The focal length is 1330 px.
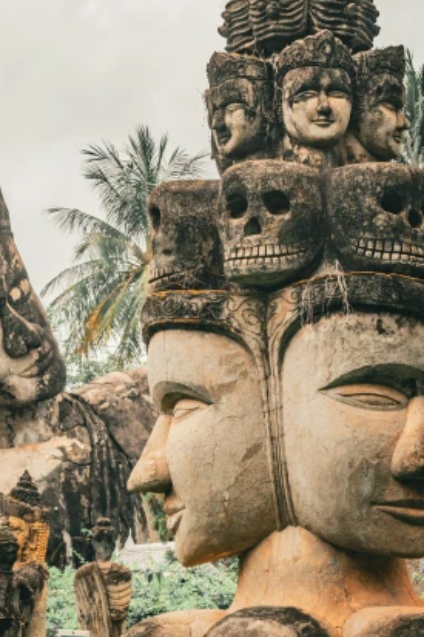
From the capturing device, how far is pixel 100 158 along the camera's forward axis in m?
29.6

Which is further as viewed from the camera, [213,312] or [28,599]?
[28,599]

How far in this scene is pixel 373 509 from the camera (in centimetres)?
664

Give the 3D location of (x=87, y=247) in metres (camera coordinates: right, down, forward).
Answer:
(-2.77, -1.58, 29.51)

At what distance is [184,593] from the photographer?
14.2 m

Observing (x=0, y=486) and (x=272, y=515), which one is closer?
(x=272, y=515)

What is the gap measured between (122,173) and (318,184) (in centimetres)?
2278

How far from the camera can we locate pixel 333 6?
7.87 metres

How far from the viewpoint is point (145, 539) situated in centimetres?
1879

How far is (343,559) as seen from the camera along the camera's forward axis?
22.4 ft

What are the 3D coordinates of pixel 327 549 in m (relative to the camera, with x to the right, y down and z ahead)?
(0.59, 1.17, 6.82)

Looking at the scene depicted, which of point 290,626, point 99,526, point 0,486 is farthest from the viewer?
point 0,486

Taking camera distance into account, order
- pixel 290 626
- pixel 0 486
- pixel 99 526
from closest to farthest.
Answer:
pixel 290 626, pixel 99 526, pixel 0 486

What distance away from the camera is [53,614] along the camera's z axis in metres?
14.5

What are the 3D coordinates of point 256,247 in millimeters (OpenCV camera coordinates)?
(230, -367, 6899)

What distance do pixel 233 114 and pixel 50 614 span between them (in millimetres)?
8322

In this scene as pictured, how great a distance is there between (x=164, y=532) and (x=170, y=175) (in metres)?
13.1

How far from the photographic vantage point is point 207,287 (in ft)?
23.8

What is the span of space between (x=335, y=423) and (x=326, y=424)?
48 millimetres

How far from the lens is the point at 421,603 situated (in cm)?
700

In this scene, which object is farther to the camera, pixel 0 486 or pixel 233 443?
pixel 0 486

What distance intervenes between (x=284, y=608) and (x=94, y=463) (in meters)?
11.5

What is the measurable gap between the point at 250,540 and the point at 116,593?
3450mm
